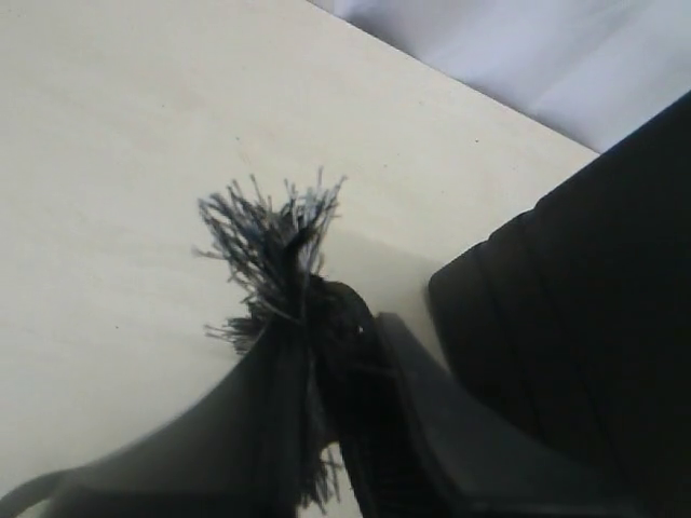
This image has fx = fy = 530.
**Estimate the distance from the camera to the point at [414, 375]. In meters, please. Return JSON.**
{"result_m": 0.087}

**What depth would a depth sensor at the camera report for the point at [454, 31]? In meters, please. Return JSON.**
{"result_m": 0.445}

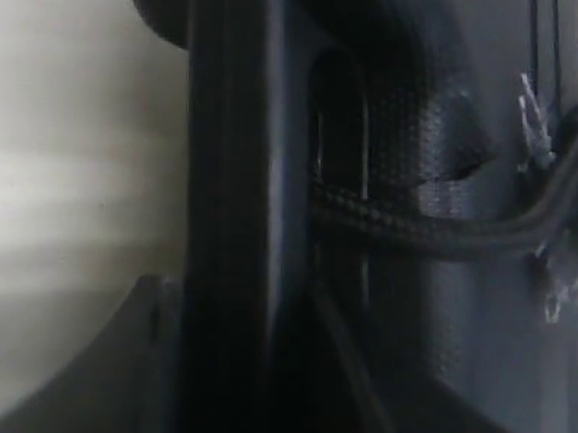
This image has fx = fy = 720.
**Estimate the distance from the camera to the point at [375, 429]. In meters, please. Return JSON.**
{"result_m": 0.074}

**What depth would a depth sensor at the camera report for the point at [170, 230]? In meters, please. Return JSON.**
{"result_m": 0.251}

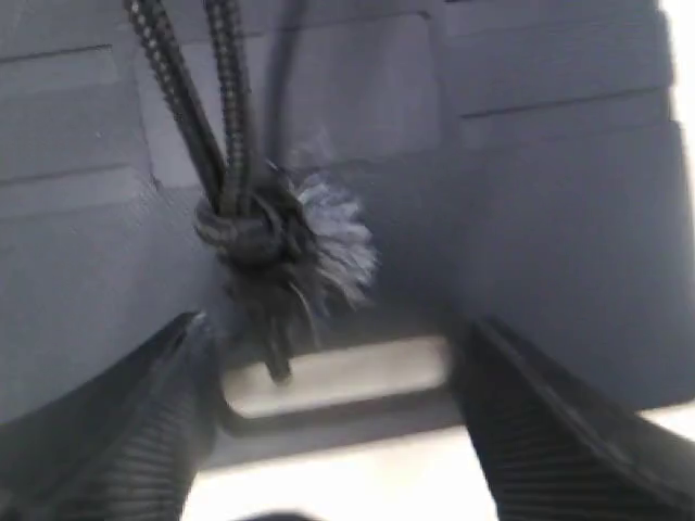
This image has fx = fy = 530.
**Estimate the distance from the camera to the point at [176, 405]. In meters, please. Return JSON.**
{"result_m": 0.095}

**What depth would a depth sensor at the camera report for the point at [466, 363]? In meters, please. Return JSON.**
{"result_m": 0.118}

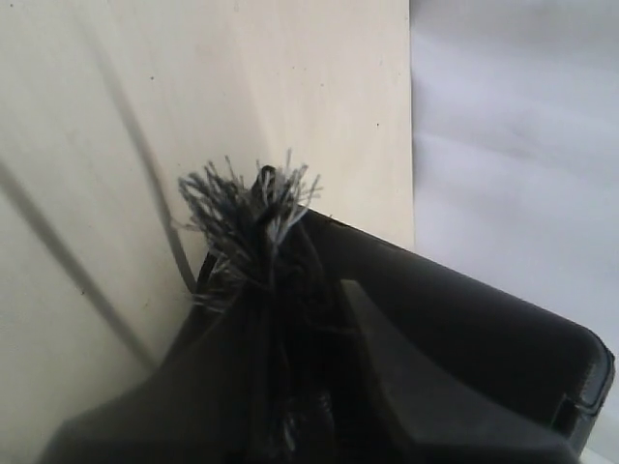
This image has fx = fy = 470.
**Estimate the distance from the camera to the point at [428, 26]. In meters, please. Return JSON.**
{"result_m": 0.427}

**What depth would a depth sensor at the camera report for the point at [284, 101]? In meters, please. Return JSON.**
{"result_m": 0.328}

